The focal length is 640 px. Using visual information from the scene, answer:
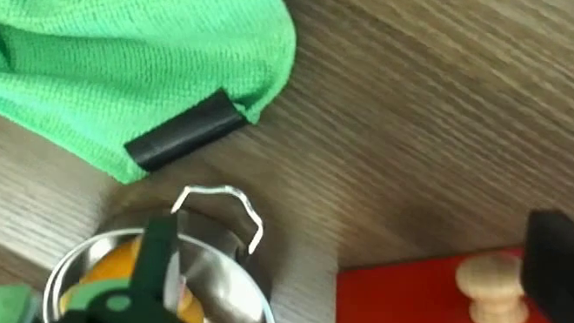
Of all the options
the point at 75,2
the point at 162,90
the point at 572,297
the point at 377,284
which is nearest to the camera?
the point at 572,297

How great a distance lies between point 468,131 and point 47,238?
193 millimetres

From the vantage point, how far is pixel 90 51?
0.817 feet

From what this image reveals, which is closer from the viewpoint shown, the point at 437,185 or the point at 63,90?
the point at 63,90

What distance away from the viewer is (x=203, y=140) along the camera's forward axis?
0.25 m

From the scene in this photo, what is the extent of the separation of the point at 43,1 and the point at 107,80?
0.04 metres

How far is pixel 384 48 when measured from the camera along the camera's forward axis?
24.1 cm

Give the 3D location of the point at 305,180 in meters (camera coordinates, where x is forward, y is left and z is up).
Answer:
(0.268, -0.008, -0.008)

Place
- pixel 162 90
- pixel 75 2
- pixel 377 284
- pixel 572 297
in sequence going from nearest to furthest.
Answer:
pixel 572 297
pixel 75 2
pixel 162 90
pixel 377 284

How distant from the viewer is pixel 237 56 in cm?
24.4

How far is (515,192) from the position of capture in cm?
26.1

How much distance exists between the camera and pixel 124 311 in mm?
109

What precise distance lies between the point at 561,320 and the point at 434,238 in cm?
12.6

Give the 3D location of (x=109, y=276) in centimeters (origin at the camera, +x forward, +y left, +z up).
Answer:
(26.6, 7.6, -4.9)

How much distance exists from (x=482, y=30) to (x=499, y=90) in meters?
0.02

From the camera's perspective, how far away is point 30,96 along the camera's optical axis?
24.0cm

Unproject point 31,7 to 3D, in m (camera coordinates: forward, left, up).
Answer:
(0.232, 0.095, 0.057)

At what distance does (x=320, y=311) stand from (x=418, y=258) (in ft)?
0.17

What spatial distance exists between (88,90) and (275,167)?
8.1 centimetres

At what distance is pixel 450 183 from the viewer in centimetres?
26.2

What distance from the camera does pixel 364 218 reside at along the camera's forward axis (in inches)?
10.74

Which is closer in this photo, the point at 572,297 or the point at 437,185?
the point at 572,297
